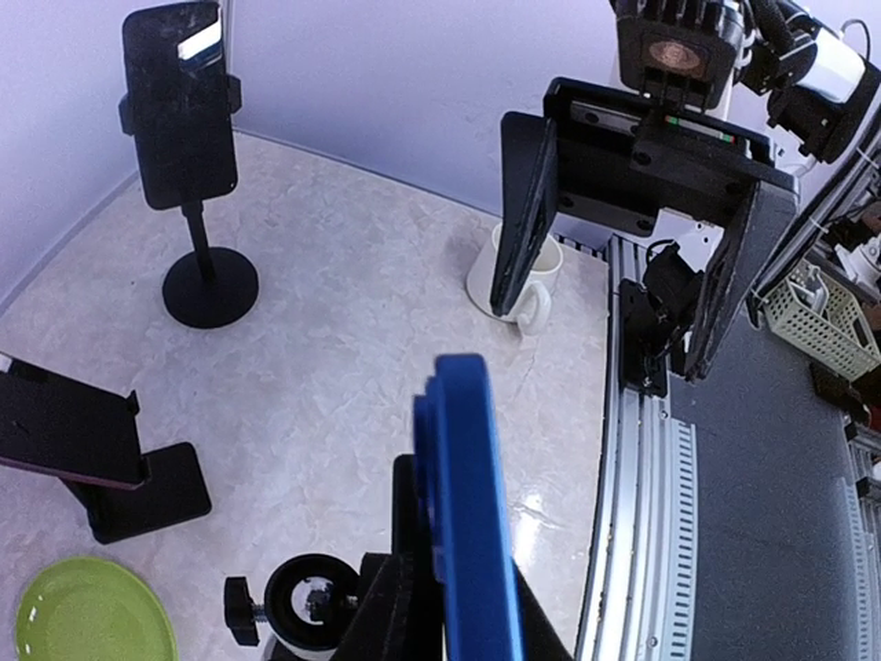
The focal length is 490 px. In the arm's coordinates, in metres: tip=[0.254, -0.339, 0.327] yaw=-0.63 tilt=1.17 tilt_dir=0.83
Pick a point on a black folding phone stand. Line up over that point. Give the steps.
Black folding phone stand: at (69, 430)
Where the gripper would land: (447, 572)
Gap right in the picture ≈ -0.196 m
Gap up in the picture ≈ 0.085 m
Picture right, in the arm's axes = (cos(yaw), sin(yaw)) = (cos(-0.63), sin(-0.63)) = (0.808, -0.589)
Picture up, in the arm's axes = (-sin(yaw), cos(yaw)) = (0.589, 0.808)
Move = gap right × picture right + gap up × picture up = -0.196 × (0.808, -0.589) + 0.085 × (0.589, 0.808) = (-0.108, 0.184) m
New position = tip + move = (0.254, -0.339) + (-0.108, 0.184) = (0.146, -0.155) m
Distance to move = √((-0.108)² + 0.184²) = 0.213 m
Lined up already (within 0.02 m)? 0.213 ≥ 0.02, so no
